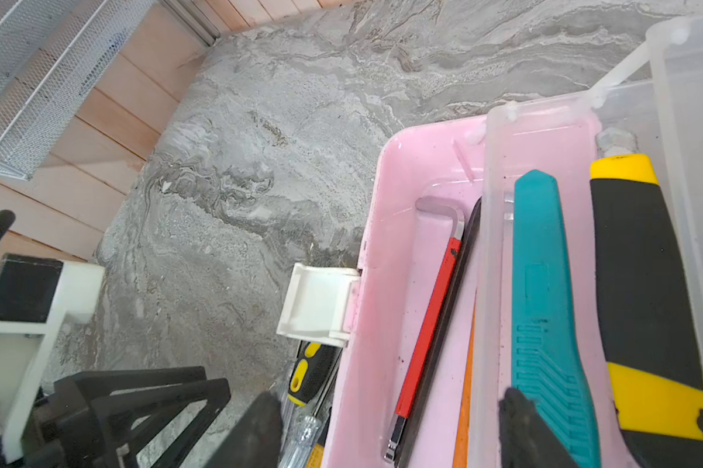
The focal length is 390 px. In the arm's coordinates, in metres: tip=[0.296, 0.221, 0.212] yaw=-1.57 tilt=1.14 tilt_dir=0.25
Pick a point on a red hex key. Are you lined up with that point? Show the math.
Red hex key: pixel (431, 313)
Where the gripper would land, going straight down: (530, 450)
Error right in the picture ≈ -0.053 m
Error up in the picture ≈ 0.083 m
Picture right, in the arm's axes = (cos(yaw), sin(yaw)) = (cos(-1.57), sin(-1.57)) = (0.001, -1.000)
Picture up, in the arm's axes = (-sin(yaw), cos(yaw)) = (1.000, 0.001)
Move = error right × picture right + error up × picture up = -0.053 × (0.001, -1.000) + 0.083 × (1.000, 0.001) = (0.083, 0.053) m
Target = tip + move = (0.296, 0.221) + (0.083, 0.053) = (0.379, 0.274) m
Length of the move = √(0.083² + 0.053²) = 0.098 m
Lined up (within 0.02 m)? 0.098 ≥ 0.02, so no
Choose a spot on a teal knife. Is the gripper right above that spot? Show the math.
Teal knife: pixel (547, 319)
Where the gripper would land, going straight down: (530, 450)
Error right in the picture ≈ 0.034 m
Error up in the picture ≈ 0.045 m
Picture right, in the arm's axes = (cos(yaw), sin(yaw)) = (cos(-1.57), sin(-1.57)) = (0.001, -1.000)
Picture up, in the arm's axes = (-sin(yaw), cos(yaw)) = (1.000, 0.001)
Move = error right × picture right + error up × picture up = 0.034 × (0.001, -1.000) + 0.045 × (1.000, 0.001) = (0.045, -0.034) m
Target = tip + move = (0.296, 0.221) + (0.045, -0.034) = (0.341, 0.187) m
Length of the move = √(0.045² + (-0.034)²) = 0.056 m
Lined up (within 0.02 m)? 0.056 ≥ 0.02, so no
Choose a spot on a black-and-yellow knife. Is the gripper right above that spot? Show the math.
Black-and-yellow knife: pixel (644, 319)
Where the gripper would land, going straight down: (530, 450)
Error right in the picture ≈ 0.072 m
Error up in the picture ≈ 0.038 m
Picture right, in the arm's axes = (cos(yaw), sin(yaw)) = (cos(-1.57), sin(-1.57)) = (0.001, -1.000)
Picture up, in the arm's axes = (-sin(yaw), cos(yaw)) = (1.000, 0.001)
Move = error right × picture right + error up × picture up = 0.072 × (0.001, -1.000) + 0.038 × (1.000, 0.001) = (0.038, -0.072) m
Target = tip + move = (0.296, 0.221) + (0.038, -0.072) = (0.334, 0.149) m
Length of the move = √(0.038² + (-0.072)²) = 0.081 m
Lined up (within 0.02 m)? 0.081 ≥ 0.02, so no
